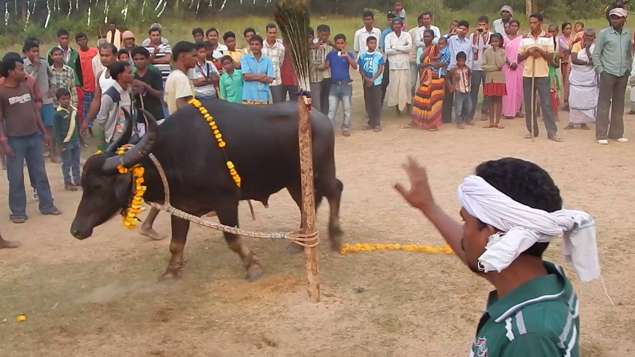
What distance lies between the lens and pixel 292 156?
5941 millimetres

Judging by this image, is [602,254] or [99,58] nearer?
[602,254]

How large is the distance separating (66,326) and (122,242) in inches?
76.1

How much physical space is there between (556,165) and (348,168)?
3.02 meters

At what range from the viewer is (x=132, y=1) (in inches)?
941

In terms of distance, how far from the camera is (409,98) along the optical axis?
13.3 meters

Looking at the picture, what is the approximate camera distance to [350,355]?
446 cm

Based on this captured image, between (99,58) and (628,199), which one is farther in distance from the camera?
(99,58)

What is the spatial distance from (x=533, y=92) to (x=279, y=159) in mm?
6528

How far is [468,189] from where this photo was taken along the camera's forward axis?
6.59 ft

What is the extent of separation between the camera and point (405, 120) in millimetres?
13359

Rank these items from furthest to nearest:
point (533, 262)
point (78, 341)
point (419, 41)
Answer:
point (419, 41) > point (78, 341) > point (533, 262)

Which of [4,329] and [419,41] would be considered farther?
[419,41]

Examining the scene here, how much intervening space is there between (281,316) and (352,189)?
3.67 m

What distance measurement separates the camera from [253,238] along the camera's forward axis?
6.83 m

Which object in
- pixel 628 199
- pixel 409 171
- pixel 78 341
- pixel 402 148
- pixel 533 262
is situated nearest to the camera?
pixel 533 262

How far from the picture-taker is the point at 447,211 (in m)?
7.41

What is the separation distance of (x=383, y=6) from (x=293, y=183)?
23.3m

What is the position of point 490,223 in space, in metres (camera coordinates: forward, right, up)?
(1.95, 0.52, -0.14)

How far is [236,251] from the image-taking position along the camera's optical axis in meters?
5.73

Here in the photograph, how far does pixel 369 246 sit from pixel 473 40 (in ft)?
24.7

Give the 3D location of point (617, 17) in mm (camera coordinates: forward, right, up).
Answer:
(10047, 4668, 2513)

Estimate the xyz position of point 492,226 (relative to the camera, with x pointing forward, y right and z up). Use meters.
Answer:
(1.97, 0.53, -0.15)
